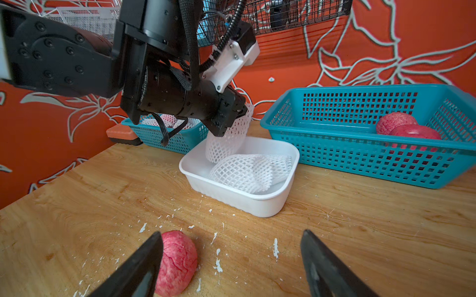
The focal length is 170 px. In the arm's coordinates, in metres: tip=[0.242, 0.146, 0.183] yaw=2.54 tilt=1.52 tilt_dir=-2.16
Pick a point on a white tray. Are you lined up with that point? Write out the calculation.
White tray: pixel (263, 204)
Where the gripper would land if lowered vertically: below the picture
Error right in the picture ≈ 0.028 m
Error up in the picture ≈ 0.134 m
Picture right, in the arm's axes = (cos(yaw), sin(yaw)) = (cos(2.54), sin(2.54)) = (-0.824, 0.566)
Picture up, in the arm's axes = (-sin(yaw), cos(yaw)) = (-0.566, -0.824)
Move = error right × picture right + error up × picture up = 0.028 × (-0.824, 0.566) + 0.134 × (-0.566, -0.824) = (-0.099, -0.095) m
Target = tip + move = (0.242, 0.146) + (-0.099, -0.095) = (0.143, 0.051) m
Length of the move = √((-0.099)² + (-0.095)²) = 0.137 m
Lined up (within 0.02 m)? 0.137 ≥ 0.02, so no
